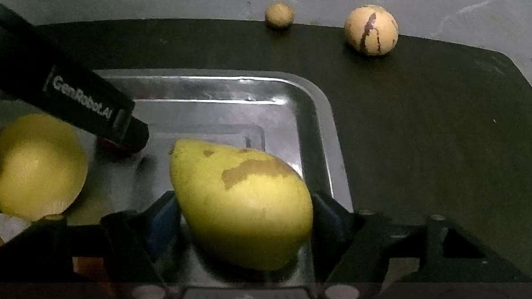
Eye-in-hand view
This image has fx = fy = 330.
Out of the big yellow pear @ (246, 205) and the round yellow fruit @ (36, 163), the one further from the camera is the round yellow fruit.
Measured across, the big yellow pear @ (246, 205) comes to 5.4 cm.
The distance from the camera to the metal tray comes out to 22.7 cm.
